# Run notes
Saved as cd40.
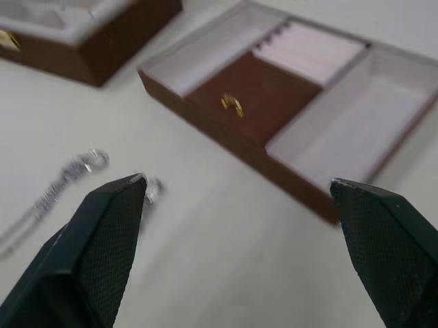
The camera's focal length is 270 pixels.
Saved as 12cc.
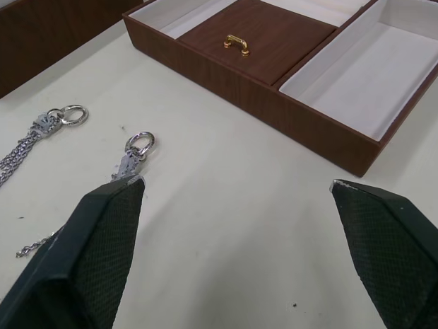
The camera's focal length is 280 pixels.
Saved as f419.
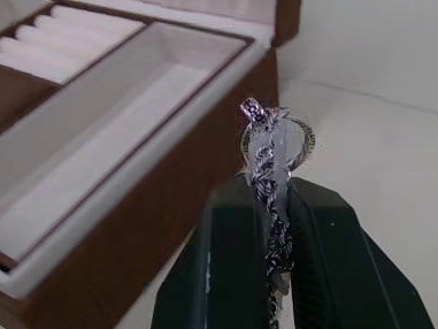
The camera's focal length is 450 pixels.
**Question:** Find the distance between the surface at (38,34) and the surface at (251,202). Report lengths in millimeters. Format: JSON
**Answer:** {"estimate_mm": 235}

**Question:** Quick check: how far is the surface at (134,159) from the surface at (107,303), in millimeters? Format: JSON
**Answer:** {"estimate_mm": 57}

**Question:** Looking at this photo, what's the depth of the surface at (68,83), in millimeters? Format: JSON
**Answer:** {"estimate_mm": 222}

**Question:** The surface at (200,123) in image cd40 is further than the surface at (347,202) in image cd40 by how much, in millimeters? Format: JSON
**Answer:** {"estimate_mm": 121}

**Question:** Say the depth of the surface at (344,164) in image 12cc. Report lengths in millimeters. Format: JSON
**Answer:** {"estimate_mm": 154}

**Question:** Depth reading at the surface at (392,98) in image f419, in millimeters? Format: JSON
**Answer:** {"estimate_mm": 273}

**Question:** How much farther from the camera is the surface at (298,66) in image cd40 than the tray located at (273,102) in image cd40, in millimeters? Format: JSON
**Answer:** {"estimate_mm": 44}

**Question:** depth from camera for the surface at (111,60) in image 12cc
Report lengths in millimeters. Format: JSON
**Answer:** {"estimate_mm": 236}

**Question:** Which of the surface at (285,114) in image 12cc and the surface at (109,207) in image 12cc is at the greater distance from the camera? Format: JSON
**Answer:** {"estimate": "surface at (285,114) in image 12cc"}

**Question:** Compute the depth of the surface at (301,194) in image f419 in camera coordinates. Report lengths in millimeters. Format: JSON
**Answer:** {"estimate_mm": 82}

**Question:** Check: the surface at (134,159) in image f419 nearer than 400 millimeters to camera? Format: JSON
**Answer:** {"estimate": true}

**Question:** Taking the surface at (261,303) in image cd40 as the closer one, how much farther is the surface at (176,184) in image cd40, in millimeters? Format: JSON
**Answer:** {"estimate_mm": 70}

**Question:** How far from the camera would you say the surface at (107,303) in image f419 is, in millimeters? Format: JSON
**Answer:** {"estimate_mm": 177}

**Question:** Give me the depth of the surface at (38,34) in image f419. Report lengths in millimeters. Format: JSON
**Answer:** {"estimate_mm": 267}

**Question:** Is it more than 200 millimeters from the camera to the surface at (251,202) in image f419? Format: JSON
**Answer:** {"estimate": false}

